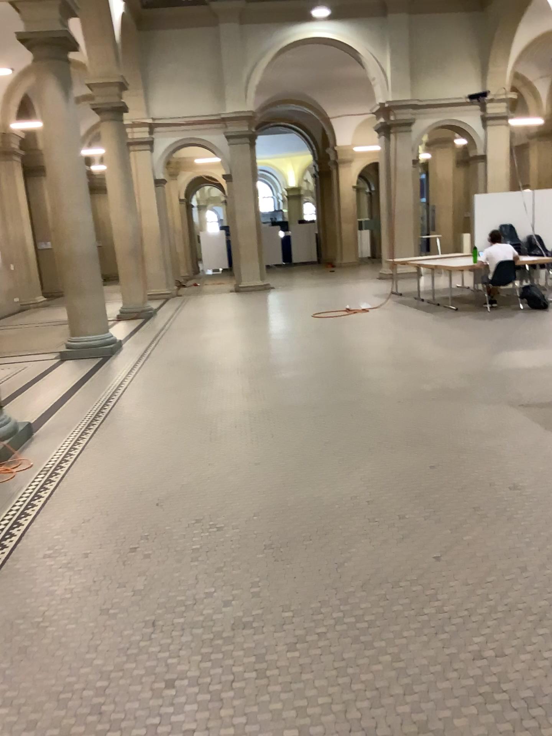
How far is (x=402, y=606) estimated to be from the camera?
2.39m

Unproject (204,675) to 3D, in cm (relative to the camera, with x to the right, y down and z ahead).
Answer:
(-24, 109, 211)

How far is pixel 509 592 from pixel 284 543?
1026mm

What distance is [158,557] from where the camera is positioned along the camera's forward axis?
9.53 feet

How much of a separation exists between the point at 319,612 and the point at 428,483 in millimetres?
1341

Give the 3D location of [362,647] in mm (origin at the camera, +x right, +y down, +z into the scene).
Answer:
(313, 1027, 2189)

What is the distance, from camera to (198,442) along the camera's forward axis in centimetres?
447

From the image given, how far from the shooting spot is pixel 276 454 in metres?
4.12

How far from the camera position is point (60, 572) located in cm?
285

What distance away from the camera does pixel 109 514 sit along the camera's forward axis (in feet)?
11.2

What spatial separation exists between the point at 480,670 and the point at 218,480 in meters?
2.04

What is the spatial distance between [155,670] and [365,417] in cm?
290

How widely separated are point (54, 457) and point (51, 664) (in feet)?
7.67

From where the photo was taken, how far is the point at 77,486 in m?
3.85

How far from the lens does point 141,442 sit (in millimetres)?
4555

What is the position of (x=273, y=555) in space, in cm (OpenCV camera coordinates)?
(-1, 91, 285)

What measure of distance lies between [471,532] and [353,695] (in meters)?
1.19

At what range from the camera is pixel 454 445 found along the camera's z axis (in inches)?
159
